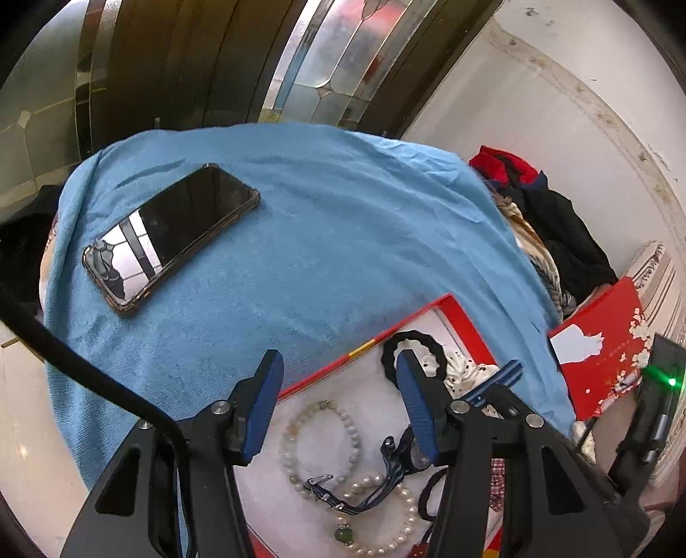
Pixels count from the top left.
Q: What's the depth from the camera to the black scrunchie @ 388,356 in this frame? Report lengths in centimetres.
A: 21 centimetres
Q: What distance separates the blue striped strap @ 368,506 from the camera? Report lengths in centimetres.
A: 12 centimetres
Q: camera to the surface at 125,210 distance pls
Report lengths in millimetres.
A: 168 millimetres
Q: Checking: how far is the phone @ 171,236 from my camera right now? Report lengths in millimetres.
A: 172 millimetres
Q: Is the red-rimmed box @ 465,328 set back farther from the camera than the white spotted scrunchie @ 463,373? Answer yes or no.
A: yes
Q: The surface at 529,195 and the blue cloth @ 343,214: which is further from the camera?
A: the surface at 529,195
